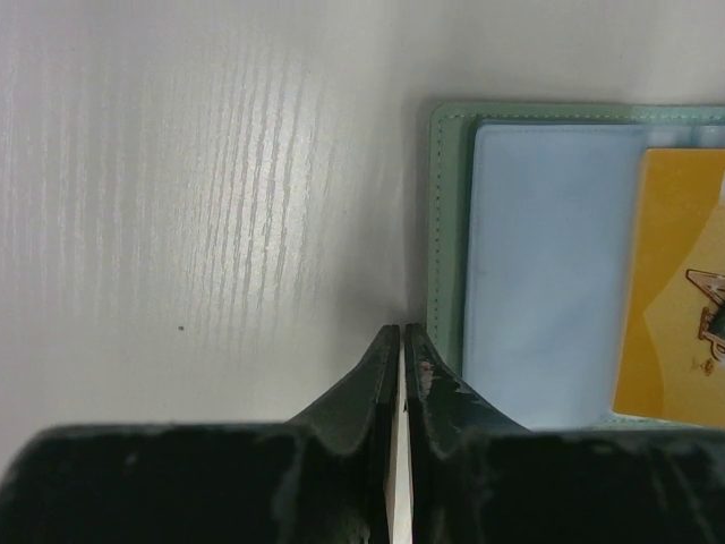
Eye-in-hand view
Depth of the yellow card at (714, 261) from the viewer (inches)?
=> 5.3
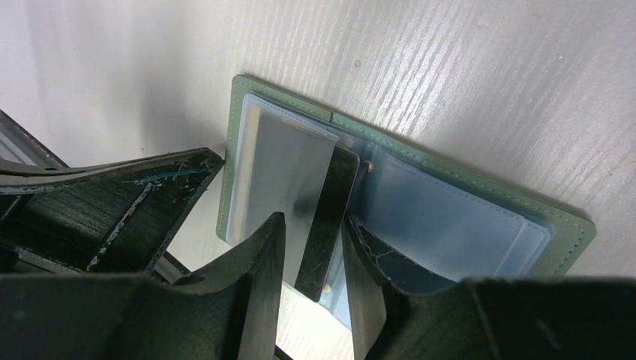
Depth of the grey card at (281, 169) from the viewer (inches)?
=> 6.2
